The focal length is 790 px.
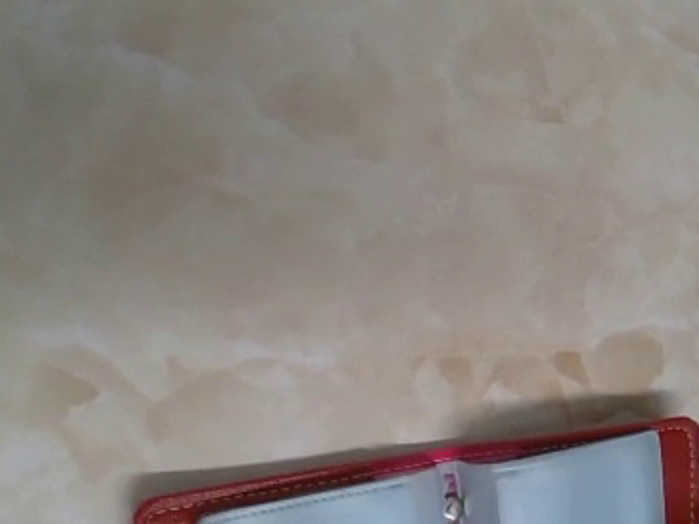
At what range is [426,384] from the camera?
0.204 m

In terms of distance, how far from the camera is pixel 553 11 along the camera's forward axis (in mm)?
226

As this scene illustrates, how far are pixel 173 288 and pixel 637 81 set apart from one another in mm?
149

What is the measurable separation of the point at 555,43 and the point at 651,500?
0.131m

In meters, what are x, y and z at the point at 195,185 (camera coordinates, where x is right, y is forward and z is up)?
(-0.036, 0.186, 0.017)

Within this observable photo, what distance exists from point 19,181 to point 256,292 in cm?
5.7

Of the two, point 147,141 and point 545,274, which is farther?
point 545,274

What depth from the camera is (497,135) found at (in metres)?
0.217

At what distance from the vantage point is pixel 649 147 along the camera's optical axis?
236 mm

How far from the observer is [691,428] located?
222mm

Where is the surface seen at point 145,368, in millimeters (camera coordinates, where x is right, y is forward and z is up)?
(-46, 179, -24)

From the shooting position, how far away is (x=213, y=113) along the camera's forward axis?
188 millimetres

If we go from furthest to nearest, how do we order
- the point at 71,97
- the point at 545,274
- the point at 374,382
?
the point at 545,274, the point at 374,382, the point at 71,97

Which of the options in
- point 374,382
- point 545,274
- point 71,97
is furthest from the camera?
point 545,274

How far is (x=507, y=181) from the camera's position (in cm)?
21.7

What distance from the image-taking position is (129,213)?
0.180 metres

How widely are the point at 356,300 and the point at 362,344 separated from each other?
0.011m

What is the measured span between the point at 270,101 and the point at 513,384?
9.8 cm

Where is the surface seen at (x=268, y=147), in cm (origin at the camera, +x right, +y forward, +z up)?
(-1.9, 19.3, 2.7)

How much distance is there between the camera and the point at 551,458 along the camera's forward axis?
0.200m

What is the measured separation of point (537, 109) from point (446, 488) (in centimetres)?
10.6

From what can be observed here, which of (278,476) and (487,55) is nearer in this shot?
(278,476)

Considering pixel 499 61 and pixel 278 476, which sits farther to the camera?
pixel 499 61
